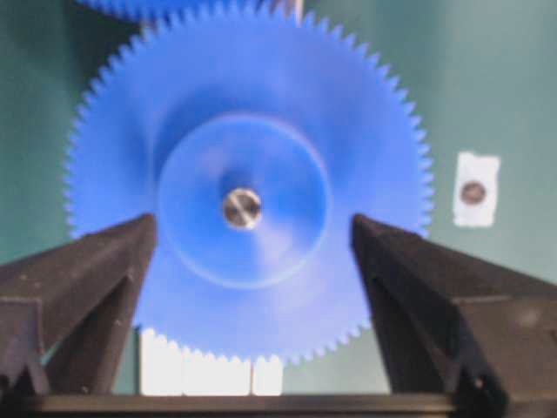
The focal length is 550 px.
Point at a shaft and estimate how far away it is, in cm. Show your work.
Location: (242, 207)
Endpoints: (242, 187), (242, 228)
Apparent size = 228 - 187 = 41 px
True size ≈ 1.2 cm
Distance from the camera = focal length × true size / apparent size = 550 × 1.2 / 41 = 16.1 cm
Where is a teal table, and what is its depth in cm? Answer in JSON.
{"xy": [514, 87], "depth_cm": 23.3}
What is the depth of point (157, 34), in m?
0.179
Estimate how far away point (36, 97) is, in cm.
24.3
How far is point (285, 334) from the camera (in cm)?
19.4
